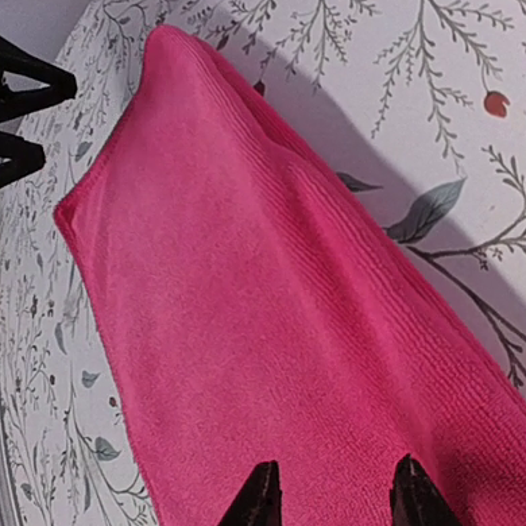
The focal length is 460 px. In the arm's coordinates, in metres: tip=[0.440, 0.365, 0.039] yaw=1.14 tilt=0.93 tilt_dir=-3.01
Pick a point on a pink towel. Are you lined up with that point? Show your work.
Pink towel: at (271, 331)
Spot straight below the gripper: (391, 460)
Gap right in the picture: about -0.042 m
Gap up in the picture: about 0.039 m
Picture right, in the arm's axes = (cos(yaw), sin(yaw)) = (cos(1.14), sin(1.14)) = (0.418, 0.909)
Picture up, in the arm's axes = (-sin(yaw), cos(yaw)) = (-0.909, 0.418)
Move = gap right * picture right + gap up * picture up = -0.042 * (0.418, 0.909) + 0.039 * (-0.909, 0.418) = (-0.053, -0.022) m
Target = tip + move = (0.440, 0.365) + (-0.053, -0.022) = (0.387, 0.343) m
Distance to move = sqrt((-0.053)^2 + (-0.022)^2) = 0.057 m
Lined up (within 0.02 m)? 0.057 >= 0.02, so no
